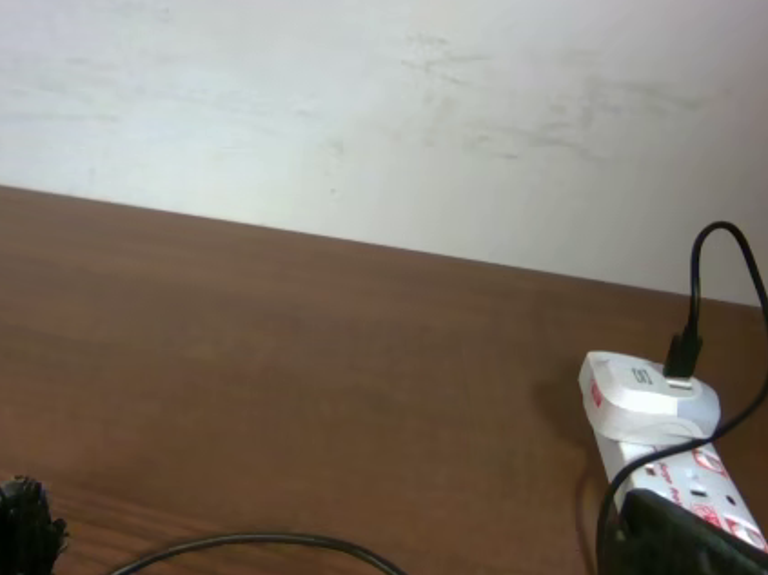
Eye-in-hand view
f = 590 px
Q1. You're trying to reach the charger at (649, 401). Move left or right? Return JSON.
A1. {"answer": "right"}

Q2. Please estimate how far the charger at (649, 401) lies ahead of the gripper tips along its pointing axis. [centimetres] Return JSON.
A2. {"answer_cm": 21.4}

